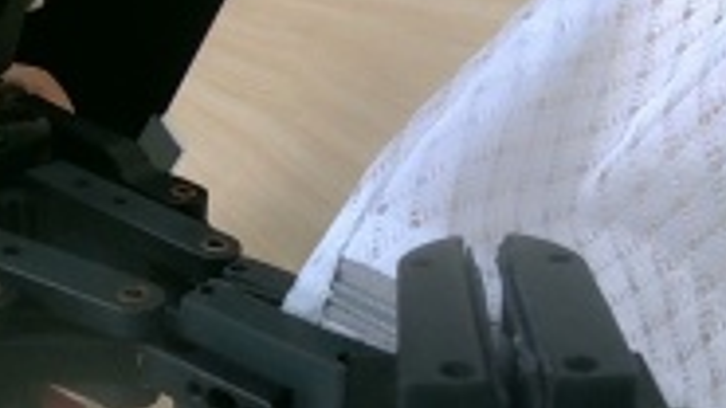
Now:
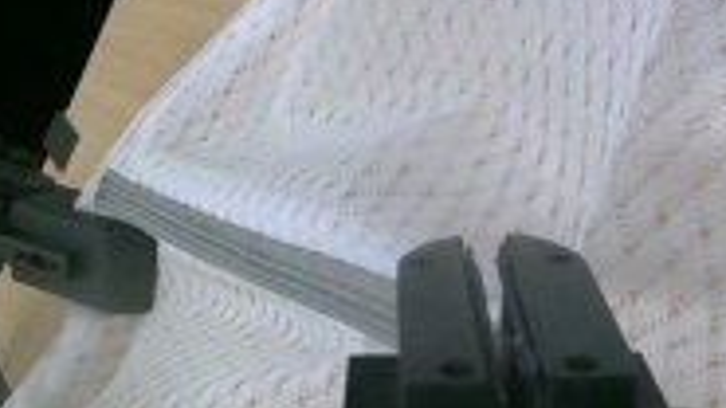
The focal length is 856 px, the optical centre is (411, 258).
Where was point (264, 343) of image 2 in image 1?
out of view
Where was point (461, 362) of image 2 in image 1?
on the gripper
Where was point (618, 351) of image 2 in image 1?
on the gripper
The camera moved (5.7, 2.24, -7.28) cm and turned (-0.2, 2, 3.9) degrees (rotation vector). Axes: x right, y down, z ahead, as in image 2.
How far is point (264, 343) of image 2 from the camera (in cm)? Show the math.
Match in image 1: out of view, so can't triangulate
Estimated depth ≈ 19.5 cm
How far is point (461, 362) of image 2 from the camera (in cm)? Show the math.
Match in image 1: it moves with the camera, so can't triangulate
Estimated depth ≈ 8.0 cm
